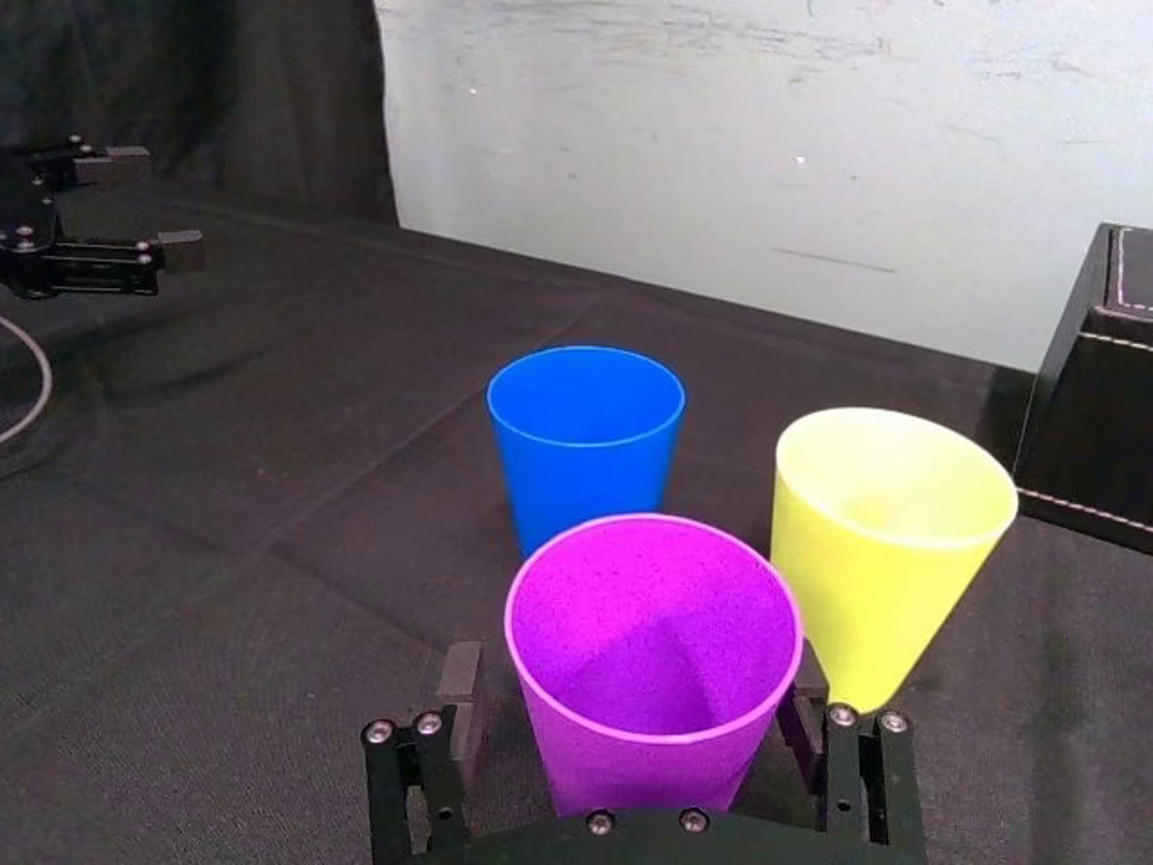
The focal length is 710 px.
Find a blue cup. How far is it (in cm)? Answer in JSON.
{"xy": [586, 415], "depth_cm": 27.1}
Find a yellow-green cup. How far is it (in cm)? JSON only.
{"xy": [890, 505], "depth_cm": 22.9}
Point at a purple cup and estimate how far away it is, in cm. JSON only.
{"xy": [654, 638], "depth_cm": 18.8}
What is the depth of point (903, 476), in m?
0.22
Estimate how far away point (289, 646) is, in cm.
24.6
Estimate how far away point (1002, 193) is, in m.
0.59
